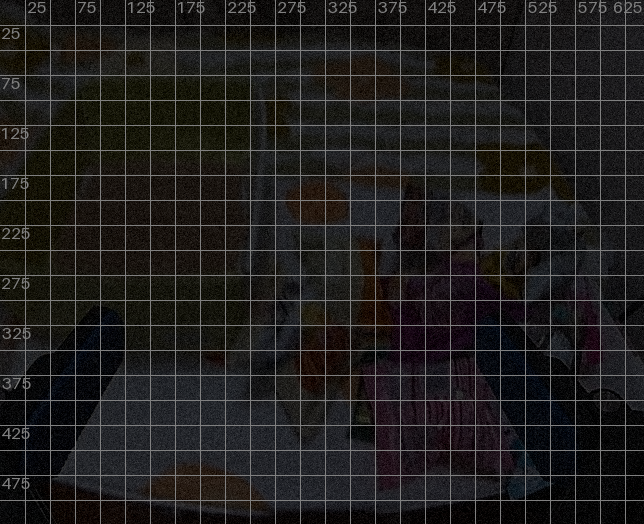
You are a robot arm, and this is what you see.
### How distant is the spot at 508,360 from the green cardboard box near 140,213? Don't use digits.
eighteen inches

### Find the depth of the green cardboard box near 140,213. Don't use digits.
eighteen inches

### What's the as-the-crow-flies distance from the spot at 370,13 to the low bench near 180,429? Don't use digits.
fifty-eight inches

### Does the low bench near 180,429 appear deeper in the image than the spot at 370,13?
no

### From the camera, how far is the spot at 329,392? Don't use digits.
fourteen inches

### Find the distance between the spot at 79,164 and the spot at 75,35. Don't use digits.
forty-two inches

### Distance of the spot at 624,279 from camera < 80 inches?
yes

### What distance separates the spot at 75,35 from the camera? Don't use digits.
forty-three inches

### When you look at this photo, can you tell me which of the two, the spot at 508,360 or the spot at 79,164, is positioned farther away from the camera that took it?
the spot at 79,164

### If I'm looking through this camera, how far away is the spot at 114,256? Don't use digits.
seventeen inches

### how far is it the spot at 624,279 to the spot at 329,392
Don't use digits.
thirty-seven inches

